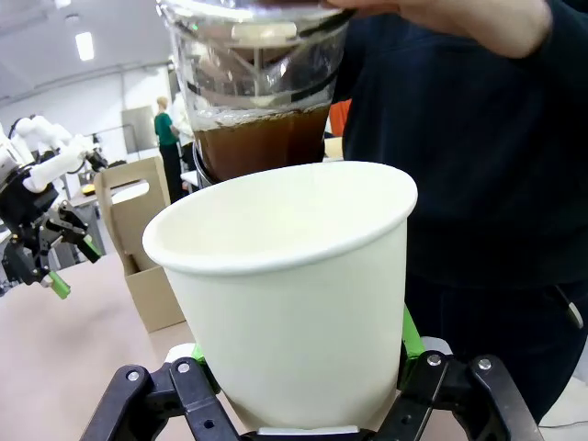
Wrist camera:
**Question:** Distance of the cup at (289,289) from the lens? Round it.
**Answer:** 7 centimeters

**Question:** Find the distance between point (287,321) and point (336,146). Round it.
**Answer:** 182 centimeters

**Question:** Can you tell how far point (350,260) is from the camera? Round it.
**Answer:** 7 centimeters

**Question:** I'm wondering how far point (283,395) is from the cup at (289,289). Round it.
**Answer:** 4 centimeters

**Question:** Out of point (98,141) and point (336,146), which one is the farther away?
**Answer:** Point (98,141)

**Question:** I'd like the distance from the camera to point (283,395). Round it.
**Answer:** 8 centimeters

